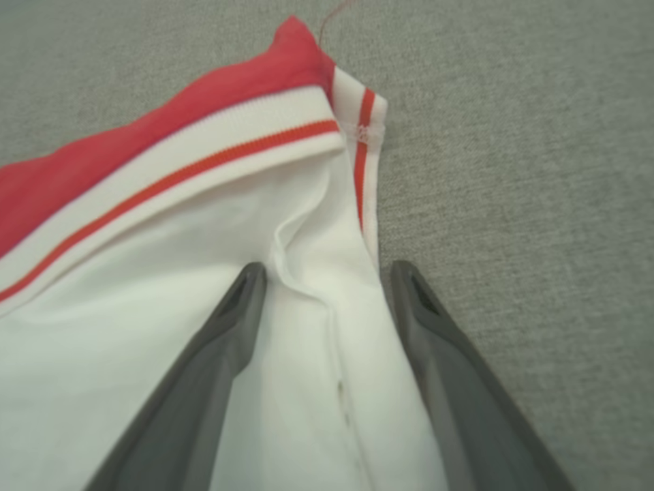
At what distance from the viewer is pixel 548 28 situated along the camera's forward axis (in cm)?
12.4

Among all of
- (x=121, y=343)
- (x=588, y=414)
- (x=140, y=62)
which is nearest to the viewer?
(x=588, y=414)

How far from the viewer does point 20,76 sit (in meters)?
0.185

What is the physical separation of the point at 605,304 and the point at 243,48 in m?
0.163

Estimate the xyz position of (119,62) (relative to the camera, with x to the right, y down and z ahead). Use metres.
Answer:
(-0.107, -0.095, 0.166)

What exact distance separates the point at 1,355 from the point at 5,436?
0.026 meters

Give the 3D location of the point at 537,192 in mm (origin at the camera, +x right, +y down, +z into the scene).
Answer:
(60, -15, 97)

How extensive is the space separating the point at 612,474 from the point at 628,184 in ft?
0.242

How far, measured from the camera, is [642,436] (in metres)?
0.072

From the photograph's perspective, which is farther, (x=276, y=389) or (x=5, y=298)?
(x=5, y=298)

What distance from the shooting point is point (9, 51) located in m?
0.206

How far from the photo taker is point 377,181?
0.353ft

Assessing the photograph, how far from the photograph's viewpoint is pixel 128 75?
0.519 feet

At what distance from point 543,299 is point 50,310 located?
150 mm

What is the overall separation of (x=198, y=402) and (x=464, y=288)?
70mm

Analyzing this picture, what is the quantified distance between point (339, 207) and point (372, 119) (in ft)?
0.112

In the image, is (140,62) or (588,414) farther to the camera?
(140,62)

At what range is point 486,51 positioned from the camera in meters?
0.123

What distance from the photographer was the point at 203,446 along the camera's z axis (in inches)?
2.56

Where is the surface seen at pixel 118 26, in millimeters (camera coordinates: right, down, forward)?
(-121, -128, 186)

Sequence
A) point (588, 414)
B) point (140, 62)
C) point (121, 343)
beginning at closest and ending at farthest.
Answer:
point (588, 414), point (121, 343), point (140, 62)

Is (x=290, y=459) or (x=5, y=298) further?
(x=5, y=298)

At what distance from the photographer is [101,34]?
186mm
